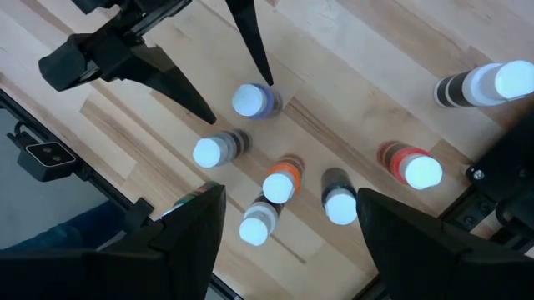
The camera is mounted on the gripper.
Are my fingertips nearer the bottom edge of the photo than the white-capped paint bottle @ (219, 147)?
Yes.
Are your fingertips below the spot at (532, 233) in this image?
No.
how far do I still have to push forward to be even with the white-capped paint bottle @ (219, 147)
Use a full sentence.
Along where the gripper points, the separation between its tips and the white-capped paint bottle @ (219, 147) is 13.0 cm.
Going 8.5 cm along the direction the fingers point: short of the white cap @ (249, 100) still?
yes
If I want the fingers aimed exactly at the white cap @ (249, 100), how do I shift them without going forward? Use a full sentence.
The sideways and vertical offset from the gripper's axis to the white cap @ (249, 100) is 2.6 cm to the left and 1.6 cm up.
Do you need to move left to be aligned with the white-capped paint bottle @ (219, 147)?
yes
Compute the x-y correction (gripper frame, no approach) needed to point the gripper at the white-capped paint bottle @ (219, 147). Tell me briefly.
Move 5.3 cm to the left and 2.5 cm down.
